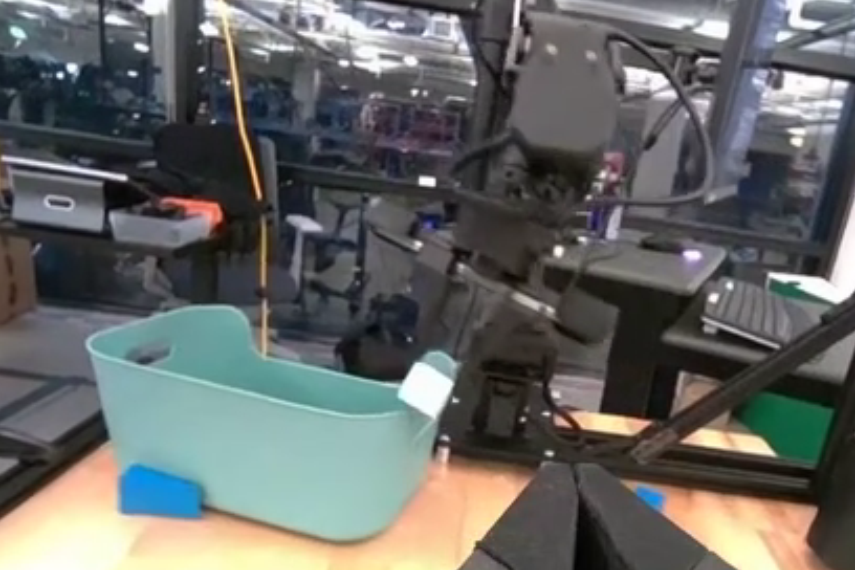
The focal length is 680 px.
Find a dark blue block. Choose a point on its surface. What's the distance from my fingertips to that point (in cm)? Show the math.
Where the fingertips would meet: pixel (572, 496), depth ≈ 11.0 cm
Dark blue block: pixel (160, 495), depth ≈ 51.6 cm
Ahead = object depth - fingertip depth = 51.6 - 11.0 = 40.6 cm
Right of the fingertips ≈ -27.7 cm
Down from the fingertips ≈ 7.1 cm
Straight-line distance = √(ahead² + right² + down²) = √(40.6² + (-27.7)² + 7.1²) = 49.7 cm
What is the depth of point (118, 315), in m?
3.329
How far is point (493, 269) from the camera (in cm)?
48.1
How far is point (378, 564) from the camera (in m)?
0.509
